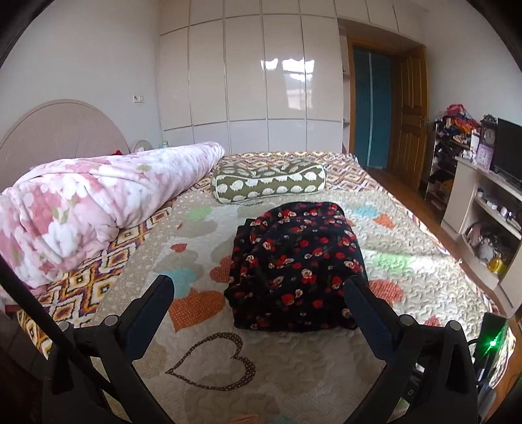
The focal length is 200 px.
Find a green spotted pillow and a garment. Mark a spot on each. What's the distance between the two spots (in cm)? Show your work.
Green spotted pillow: pixel (234, 183), depth ≈ 66.9 cm
Garment: pixel (294, 256), depth ≈ 32.7 cm
Gap in the image plane ≈ 23.2 cm
Depth gap = 66.9 − 32.7 = 34.2 cm
Total distance = √(gap in the image plane² + depth gap²) = √(23.2² + 34.2²) = 41.3 cm
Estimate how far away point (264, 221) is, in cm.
41.2
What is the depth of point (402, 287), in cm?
32.5
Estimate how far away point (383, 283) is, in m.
0.346
